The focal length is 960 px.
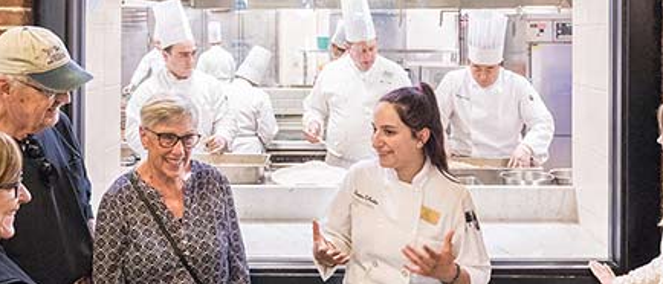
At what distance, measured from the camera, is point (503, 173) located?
5.07 metres

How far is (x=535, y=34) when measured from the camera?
6738 mm

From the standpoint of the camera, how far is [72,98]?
143 inches

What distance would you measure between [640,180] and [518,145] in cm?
216

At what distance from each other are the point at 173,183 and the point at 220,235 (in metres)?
0.22

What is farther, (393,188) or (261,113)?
(261,113)

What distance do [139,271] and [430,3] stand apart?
4463 millimetres

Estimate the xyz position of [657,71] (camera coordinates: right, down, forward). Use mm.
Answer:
(1202, -262, 3529)

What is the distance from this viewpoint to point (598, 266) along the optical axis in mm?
3210

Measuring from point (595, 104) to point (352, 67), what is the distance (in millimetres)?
2062

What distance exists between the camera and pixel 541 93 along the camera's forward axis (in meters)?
6.85

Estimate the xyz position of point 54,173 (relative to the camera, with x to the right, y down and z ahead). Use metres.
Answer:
(-0.83, 0.09, 2.88)

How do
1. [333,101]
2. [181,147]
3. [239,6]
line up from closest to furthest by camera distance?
[181,147] → [333,101] → [239,6]

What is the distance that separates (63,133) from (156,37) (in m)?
2.65

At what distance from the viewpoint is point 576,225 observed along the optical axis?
14.9ft

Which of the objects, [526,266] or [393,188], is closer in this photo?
[393,188]

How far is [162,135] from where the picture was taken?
2921mm

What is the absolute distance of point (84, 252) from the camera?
9.75 feet

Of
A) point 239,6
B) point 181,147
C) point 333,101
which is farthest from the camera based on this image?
point 239,6

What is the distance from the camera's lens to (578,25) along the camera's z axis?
4.51m

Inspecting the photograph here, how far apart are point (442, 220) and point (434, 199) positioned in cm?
7

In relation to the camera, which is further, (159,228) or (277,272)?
(277,272)

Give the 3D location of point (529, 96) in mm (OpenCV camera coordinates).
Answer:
(1200, -273, 5814)
